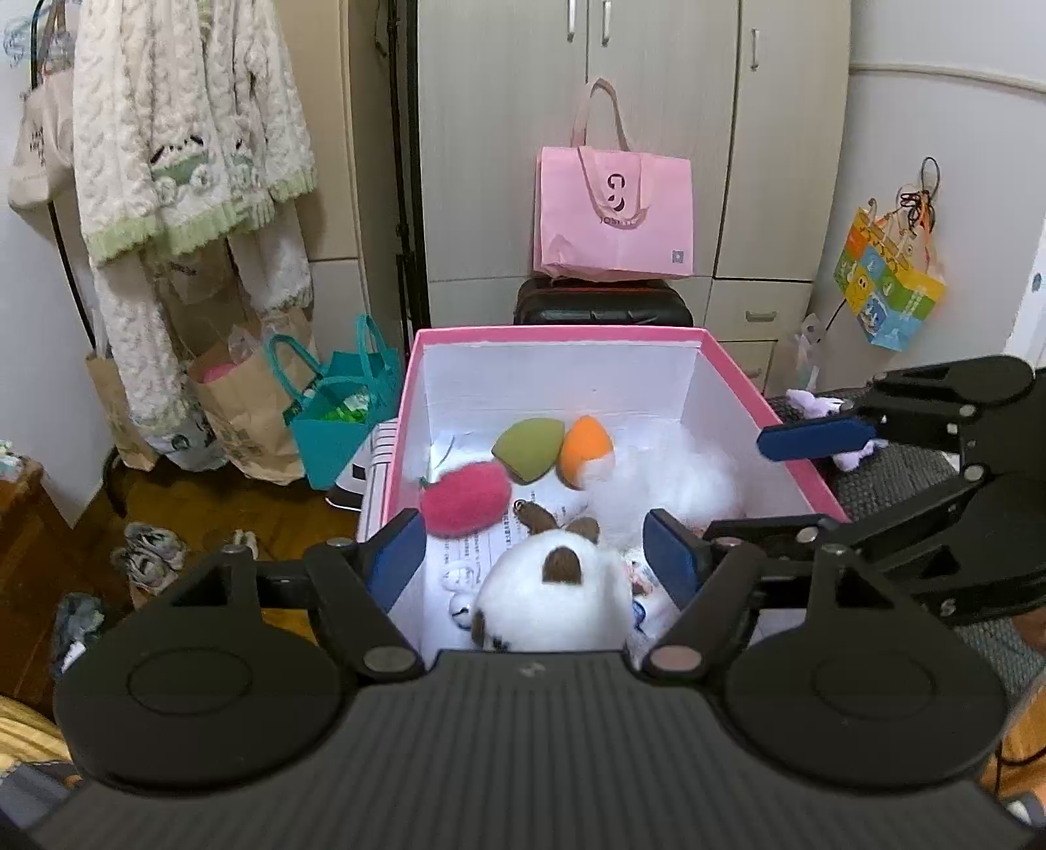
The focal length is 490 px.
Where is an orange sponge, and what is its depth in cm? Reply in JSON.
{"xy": [586, 441], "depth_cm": 33.9}
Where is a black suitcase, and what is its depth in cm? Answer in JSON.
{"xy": [568, 299], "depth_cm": 94.0}
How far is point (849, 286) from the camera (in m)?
0.91
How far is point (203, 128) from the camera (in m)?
0.58
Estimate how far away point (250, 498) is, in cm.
114.1
